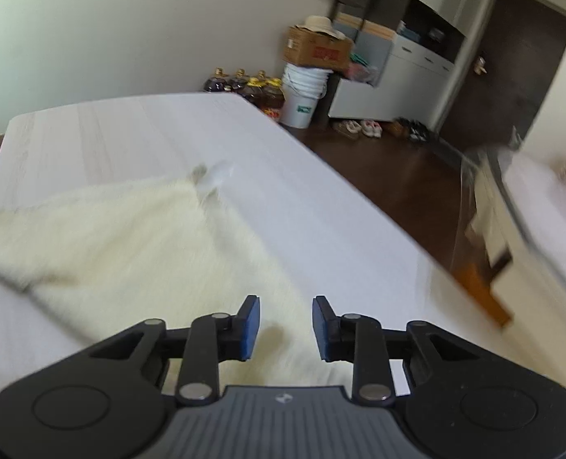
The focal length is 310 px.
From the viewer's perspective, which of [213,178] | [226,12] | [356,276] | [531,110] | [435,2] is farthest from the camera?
[531,110]

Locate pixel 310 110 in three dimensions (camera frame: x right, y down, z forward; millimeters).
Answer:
(195, -842, 2029)

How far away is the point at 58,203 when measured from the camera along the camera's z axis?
21.0 cm

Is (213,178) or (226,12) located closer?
(213,178)

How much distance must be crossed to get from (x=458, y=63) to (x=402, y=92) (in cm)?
93.4

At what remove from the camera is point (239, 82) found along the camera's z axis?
1.711 metres

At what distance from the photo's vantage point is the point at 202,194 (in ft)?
0.881

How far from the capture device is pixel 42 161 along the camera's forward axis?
243 millimetres

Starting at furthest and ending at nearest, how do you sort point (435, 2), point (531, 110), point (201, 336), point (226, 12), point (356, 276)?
1. point (531, 110)
2. point (435, 2)
3. point (226, 12)
4. point (356, 276)
5. point (201, 336)

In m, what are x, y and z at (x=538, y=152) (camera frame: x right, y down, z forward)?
(1.334, -0.406, 1.134)

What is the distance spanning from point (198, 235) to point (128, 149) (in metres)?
0.155

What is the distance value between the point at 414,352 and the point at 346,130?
2.286m

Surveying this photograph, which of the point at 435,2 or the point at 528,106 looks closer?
the point at 435,2

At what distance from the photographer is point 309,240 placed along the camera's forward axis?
0.261 meters

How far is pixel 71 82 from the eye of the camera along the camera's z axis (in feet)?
4.072

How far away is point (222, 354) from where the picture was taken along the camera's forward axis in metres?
0.094

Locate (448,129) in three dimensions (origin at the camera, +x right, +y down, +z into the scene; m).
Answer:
(1.803, -1.098, 2.847)

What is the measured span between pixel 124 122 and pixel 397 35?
2.280 metres

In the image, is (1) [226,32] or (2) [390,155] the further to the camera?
(2) [390,155]

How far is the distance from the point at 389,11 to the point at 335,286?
2.447 metres

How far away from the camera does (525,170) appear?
0.384 meters

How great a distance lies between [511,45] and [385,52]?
1.576m

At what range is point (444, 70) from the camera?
2417 millimetres
